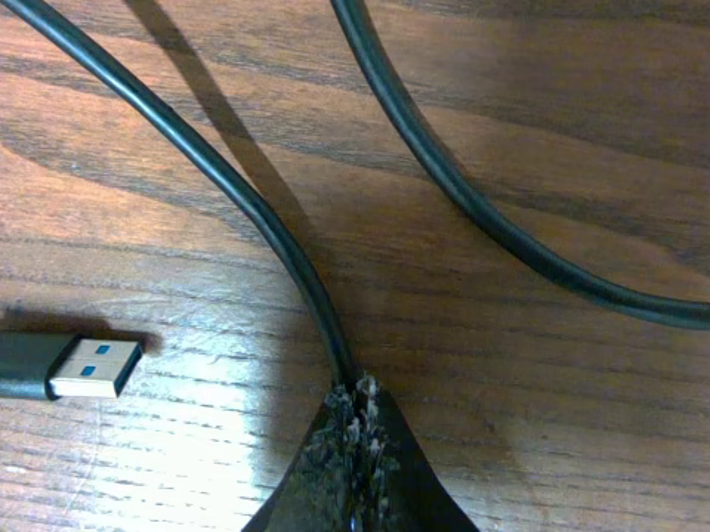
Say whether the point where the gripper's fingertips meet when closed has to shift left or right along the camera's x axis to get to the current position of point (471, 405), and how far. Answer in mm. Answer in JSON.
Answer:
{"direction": "right", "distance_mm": 24}

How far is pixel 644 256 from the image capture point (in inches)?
3.60

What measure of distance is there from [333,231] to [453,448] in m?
0.050

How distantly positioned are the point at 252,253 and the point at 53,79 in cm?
5.4

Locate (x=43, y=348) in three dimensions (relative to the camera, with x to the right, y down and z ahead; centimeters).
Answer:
(-6.1, 1.6, 9.4)

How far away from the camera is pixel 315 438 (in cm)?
8.0

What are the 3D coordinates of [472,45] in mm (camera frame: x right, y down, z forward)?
(22, -42, 91)

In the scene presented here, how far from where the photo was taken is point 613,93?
9.0 centimetres

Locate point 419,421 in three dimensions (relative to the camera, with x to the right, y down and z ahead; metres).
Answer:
(0.013, 0.031, 0.097)

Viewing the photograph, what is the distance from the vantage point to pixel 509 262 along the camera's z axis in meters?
0.093

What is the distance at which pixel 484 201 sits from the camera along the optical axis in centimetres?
9.1

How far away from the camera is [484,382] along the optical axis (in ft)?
0.313

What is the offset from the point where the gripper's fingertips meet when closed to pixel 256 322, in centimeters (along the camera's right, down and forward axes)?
(-1.9, -2.3, 0.3)

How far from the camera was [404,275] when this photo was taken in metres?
0.095

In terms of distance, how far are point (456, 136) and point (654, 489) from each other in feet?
0.262

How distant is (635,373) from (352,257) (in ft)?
0.195

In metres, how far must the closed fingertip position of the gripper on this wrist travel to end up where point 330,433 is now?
0.016

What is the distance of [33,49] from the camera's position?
9.7 cm

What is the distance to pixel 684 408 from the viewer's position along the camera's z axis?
0.305ft

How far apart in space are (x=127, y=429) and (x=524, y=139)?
0.100 metres

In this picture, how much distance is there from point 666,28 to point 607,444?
8.0 cm
